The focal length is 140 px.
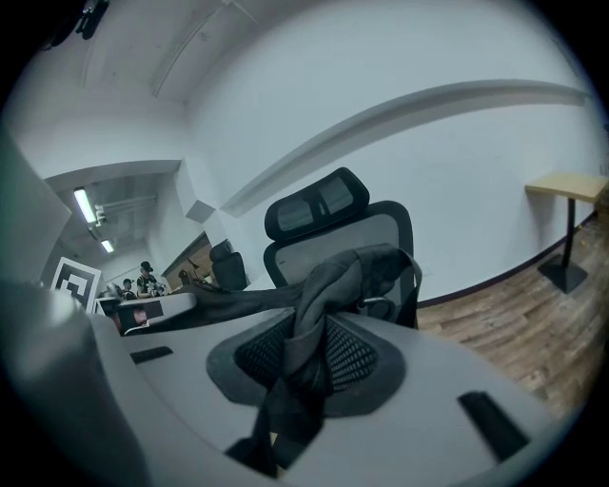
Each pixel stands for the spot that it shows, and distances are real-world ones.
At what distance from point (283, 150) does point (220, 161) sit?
0.661m

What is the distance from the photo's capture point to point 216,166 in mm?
1099

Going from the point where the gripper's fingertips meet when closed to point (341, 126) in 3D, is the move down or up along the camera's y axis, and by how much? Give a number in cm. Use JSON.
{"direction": "up", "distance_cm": 72.1}

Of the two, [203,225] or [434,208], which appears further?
[203,225]

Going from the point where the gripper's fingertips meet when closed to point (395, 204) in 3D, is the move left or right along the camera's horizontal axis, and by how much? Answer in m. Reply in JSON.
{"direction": "right", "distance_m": 0.259}

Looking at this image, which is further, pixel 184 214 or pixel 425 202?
pixel 184 214

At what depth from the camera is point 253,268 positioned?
4.568 feet

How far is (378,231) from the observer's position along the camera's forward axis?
0.394 m

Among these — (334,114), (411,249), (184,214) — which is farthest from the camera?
(184,214)

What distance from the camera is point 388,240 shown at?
0.383 metres

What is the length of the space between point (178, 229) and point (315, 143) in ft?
8.332

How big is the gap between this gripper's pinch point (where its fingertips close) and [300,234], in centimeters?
38.6

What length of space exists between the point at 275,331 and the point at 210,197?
1.509 meters

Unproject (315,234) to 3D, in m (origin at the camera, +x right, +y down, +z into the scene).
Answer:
(0.035, -0.023, 0.477)

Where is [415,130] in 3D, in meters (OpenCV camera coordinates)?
(0.656, -0.657, 0.597)

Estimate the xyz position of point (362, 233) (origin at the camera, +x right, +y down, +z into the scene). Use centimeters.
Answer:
(17.3, -2.3, 41.5)

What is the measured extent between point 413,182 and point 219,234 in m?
1.668

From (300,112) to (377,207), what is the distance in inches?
31.28

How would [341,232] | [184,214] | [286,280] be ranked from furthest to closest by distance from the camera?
[184,214] > [286,280] > [341,232]

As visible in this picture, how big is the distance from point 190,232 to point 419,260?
2669mm

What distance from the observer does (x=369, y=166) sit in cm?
78.9

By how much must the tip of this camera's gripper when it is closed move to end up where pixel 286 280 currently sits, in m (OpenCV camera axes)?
(-0.064, 0.101, 0.444)

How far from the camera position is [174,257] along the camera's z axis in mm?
2467

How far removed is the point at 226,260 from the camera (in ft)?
4.097

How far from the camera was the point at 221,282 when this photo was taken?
1304 mm

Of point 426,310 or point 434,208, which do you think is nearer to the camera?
point 434,208

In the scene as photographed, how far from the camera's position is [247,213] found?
1.311 meters
